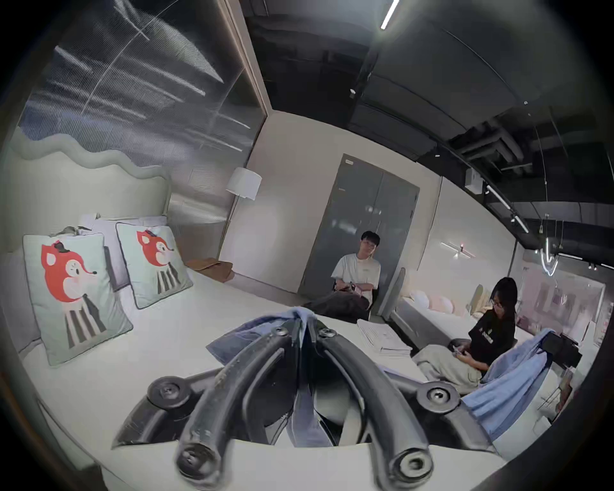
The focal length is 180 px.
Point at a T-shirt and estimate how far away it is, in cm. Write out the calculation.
Position in the image: (355, 270)
Opposite edges: (336, 265), (379, 274)
Apparent size = sqrt((379 - 336)^2 + (274 - 265)^2) = 44 px
True size: about 45.7 cm
Distance from the camera = focal length * true size / apparent size = 180 * 45.7 / 44 = 187.0 cm
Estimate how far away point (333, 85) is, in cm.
240.3
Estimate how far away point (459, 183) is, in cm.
263.2
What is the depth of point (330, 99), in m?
2.448
